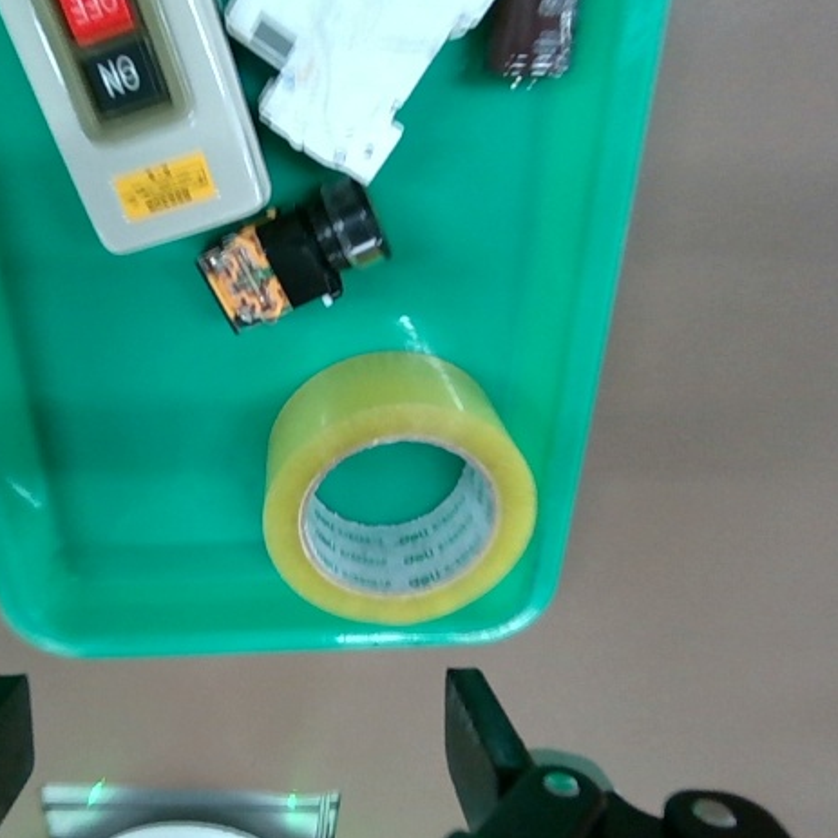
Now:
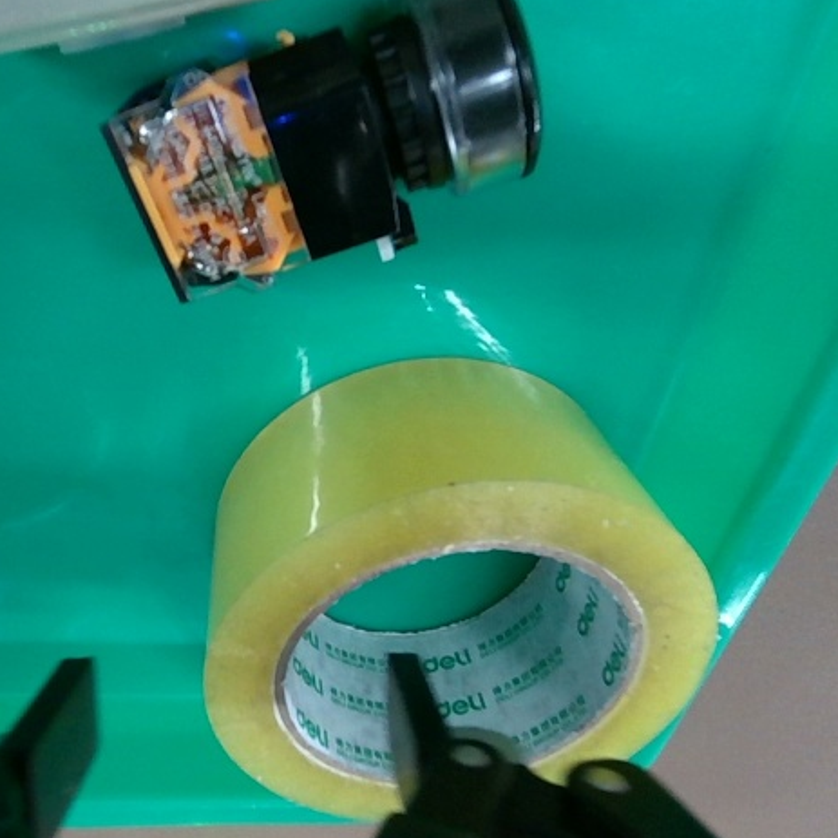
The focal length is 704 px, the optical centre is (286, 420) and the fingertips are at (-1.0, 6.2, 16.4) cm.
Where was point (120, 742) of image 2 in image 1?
[223, 603]
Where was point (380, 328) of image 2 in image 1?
[343, 339]
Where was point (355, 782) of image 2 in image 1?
[355, 595]
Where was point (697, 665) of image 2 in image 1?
[530, 504]
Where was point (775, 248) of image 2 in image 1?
[543, 276]
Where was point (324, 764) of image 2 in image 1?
[335, 582]
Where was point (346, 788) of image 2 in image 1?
[350, 599]
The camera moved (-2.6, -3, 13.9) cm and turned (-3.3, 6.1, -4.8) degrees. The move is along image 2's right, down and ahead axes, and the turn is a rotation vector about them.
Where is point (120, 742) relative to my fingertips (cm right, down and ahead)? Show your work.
Same point in image 1: (223, 603)
Lens distortion: small
Corrected for the turn = (223, 603) rotated by (3.3, -6.1, 4.8) degrees = (134, 554)
Disparity in y = 554 - 742 = -188 px
Pixels from centre = 554 - 420 = 134 px
Depth = (focal length * move down - pixels from centre * move ahead) / disparity = (704 * (-3) - 134 * 13.9) / (-188) = (-2112 - 1862.6) / (-188) = -3974.6 / (-188) = 21.1 cm
Right of the camera = (x - centre x) * depth / focal length = (120 - 286) * 21.1 / 704 = -5.0 cm
Down from the camera = (y - centre y) * depth / focal length = (742 - 420) * 21.1 / 704 = 9.7 cm
Offset = (right, down, depth) - fingertips = (-5.0, 9.7, 21.1) - (-1.0, 6.2, 16.4) = (-4.0, 3.5, 4.7) cm
Between the fingers? no
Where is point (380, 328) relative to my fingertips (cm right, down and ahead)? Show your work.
Same point in image 1: (343, 339)
Lens distortion: small
Corrected for the turn = (343, 339) rotated by (3.3, -6.1, 4.8) degrees = (276, 300)
Disparity in x = 276 - 380 = -104 px
Pixels from centre = 276 - 286 = -10 px
Depth = (focal length * move right - pixels from centre * move ahead) / disparity = (704 * (-2.6) - (-10) * 13.9) / (-104) = (-1830.4 - (-139)) / (-104) = -1691.4 / (-104) = 16.3 cm
Right of the camera = (x - centre x) * depth / focal length = (380 - 286) * 16.3 / 704 = 2.2 cm
Down from the camera = (y - centre y) * depth / focal length = (328 - 420) * 16.3 / 704 = -2.1 cm
Offset = (right, down, depth) - fingertips = (2.2, -2.1, 16.3) - (-1.0, 6.2, 16.4) = (3.2, -8.3, -0.1) cm
Between the fingers? no
